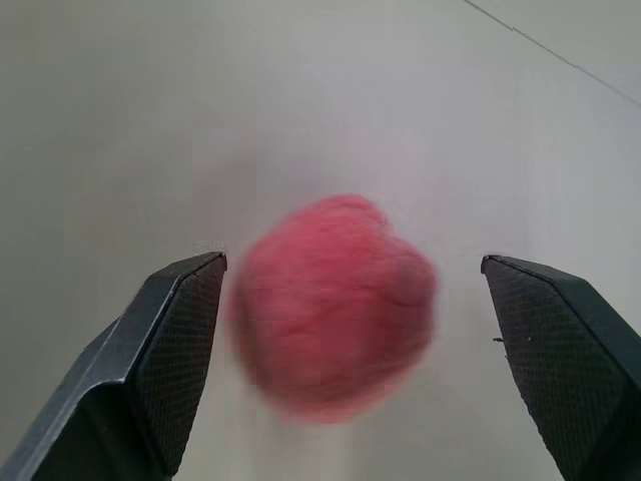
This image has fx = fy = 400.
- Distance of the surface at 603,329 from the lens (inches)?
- 2.5 in.
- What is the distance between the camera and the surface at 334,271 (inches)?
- 3.6 in.
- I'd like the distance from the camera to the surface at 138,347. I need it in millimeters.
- 60 mm.
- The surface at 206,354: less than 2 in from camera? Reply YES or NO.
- NO.
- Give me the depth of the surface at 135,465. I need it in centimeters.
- 6.1 cm.
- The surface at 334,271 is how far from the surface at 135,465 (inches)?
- 2.1 in.
